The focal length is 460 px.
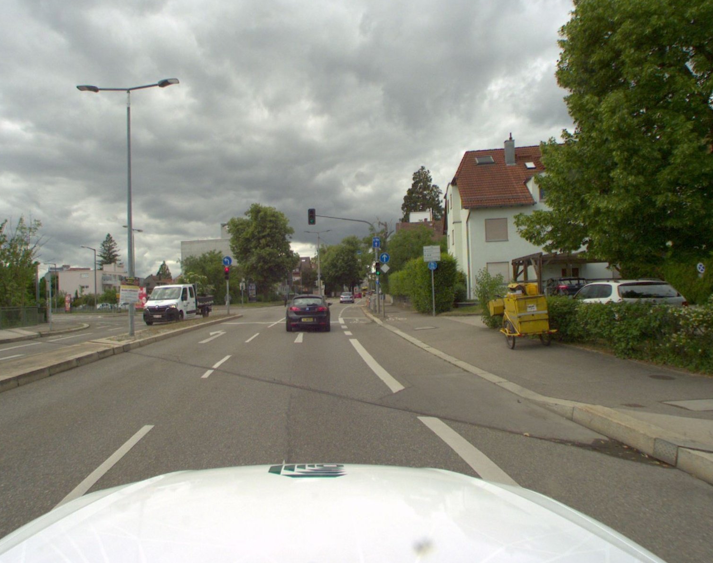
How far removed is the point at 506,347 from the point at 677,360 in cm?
355

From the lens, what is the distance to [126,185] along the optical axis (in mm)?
14283

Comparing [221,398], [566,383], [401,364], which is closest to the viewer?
[221,398]

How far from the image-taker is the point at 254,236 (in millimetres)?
66010

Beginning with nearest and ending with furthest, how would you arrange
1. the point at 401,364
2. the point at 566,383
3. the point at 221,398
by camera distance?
the point at 221,398, the point at 566,383, the point at 401,364

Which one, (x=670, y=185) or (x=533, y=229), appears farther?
(x=533, y=229)

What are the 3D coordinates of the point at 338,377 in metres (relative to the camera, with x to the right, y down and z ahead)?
(-0.37, 1.71, 8.28)

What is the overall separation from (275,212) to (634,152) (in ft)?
203

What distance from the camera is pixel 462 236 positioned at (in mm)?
33621

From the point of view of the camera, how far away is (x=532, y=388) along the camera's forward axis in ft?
23.9

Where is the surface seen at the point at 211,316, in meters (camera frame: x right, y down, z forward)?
(-8.28, 1.97, 25.08)

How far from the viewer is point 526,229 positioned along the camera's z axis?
34.1ft

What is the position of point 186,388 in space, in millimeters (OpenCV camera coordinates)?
(-2743, 1691, 7041)

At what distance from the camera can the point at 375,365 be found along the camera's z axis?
9670 mm

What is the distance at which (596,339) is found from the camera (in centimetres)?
1202

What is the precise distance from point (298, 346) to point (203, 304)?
16834 mm

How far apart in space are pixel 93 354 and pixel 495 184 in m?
27.4

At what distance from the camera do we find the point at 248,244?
66.6m

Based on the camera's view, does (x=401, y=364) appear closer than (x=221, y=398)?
No

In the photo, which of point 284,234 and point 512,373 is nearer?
point 512,373

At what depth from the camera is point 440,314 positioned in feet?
77.8

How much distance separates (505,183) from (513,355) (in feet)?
76.4

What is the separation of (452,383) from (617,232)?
3.85 meters
